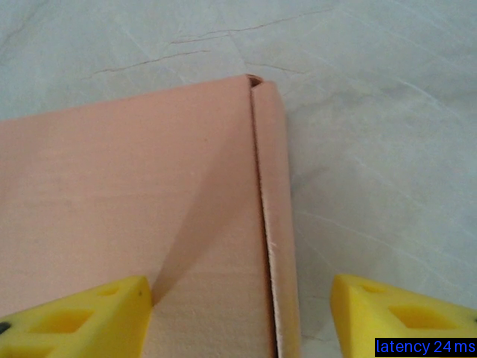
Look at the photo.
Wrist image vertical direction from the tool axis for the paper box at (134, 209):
Up
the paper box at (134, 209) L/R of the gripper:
Left
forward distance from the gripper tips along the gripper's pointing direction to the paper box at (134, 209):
17 millimeters
